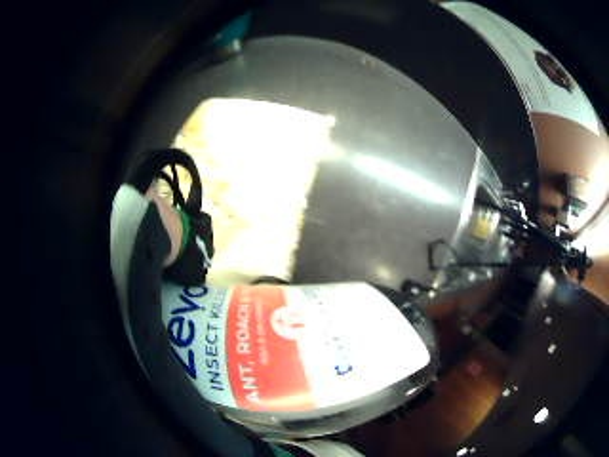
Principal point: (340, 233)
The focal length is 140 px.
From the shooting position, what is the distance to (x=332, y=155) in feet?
0.76

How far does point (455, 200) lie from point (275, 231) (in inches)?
17.52

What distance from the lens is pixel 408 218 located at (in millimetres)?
300

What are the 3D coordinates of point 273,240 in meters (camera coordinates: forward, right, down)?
(0.222, -0.110, 0.012)

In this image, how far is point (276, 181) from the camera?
0.685 feet

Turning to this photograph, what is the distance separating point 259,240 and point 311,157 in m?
0.16

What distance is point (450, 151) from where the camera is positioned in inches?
10.76

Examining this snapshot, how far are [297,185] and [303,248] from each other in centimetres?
11.4

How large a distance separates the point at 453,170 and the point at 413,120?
169 millimetres

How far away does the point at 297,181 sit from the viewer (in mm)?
218

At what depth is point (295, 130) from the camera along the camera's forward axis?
196 mm

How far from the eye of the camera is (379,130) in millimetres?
232

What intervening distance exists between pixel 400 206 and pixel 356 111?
0.21 m

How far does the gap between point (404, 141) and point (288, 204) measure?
0.26 metres

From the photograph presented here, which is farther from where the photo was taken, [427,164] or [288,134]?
[427,164]

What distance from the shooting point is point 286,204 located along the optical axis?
22.2 cm

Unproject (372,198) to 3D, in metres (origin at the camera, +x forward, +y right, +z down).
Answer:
(0.268, 0.060, -0.066)

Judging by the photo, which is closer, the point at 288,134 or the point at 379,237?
the point at 288,134

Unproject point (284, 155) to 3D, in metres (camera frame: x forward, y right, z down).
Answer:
(0.202, -0.089, -0.125)

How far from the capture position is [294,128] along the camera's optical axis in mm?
194
